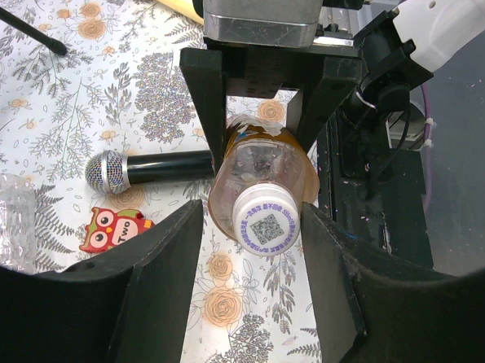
<question>From the camera's view, which side of the microphone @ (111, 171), right or left, is nearer to the gripper?</question>
<answer>Right.</answer>
<question>If the gripper sweeps from the far left of the camera view to the far right, does it pass the microphone before or after passing its current position?</question>
<answer>Before.</answer>
<question>If a background remover erased everything farther away than the nearer of the red owl toy and the bottle @ (266, 176), would the red owl toy be erased?</question>
<answer>Yes.</answer>
<question>Scanning the photo from left to right, which object comes up first: the bottle @ (266, 176) or the red owl toy?</question>
<answer>The red owl toy.</answer>
<question>From the viewpoint of someone standing in front of the camera but facing toward the lens, on which side, right or left, does the red owl toy sit relative to the bottle @ (266, 176)?</question>
<answer>Right.</answer>
<question>In OpenGL-style texture coordinates with v = 0 at the bottom of the image, which has the smaller v, the red owl toy or the microphone?</question>
<answer>The red owl toy.</answer>
